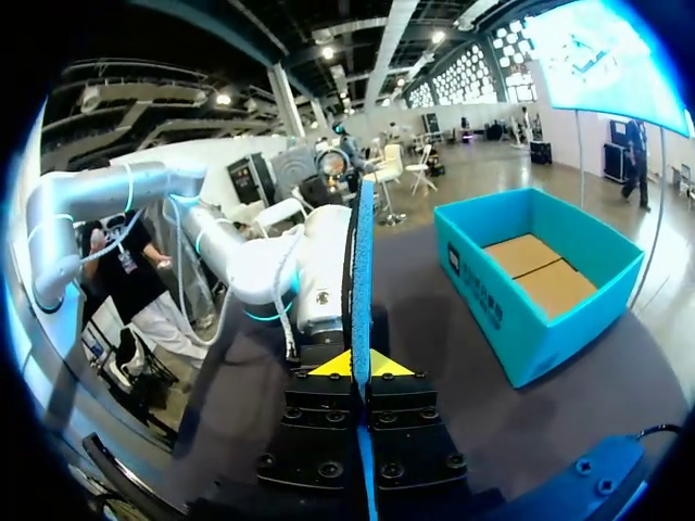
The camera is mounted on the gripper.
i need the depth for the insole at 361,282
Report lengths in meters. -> roughly 0.096 m
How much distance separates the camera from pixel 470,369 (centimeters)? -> roughly 29.3 cm
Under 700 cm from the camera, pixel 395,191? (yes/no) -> yes
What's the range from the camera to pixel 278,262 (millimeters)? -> roughly 289 mm
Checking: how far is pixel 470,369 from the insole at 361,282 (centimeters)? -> roughly 29.6 cm
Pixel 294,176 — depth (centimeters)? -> roughly 273.4 cm
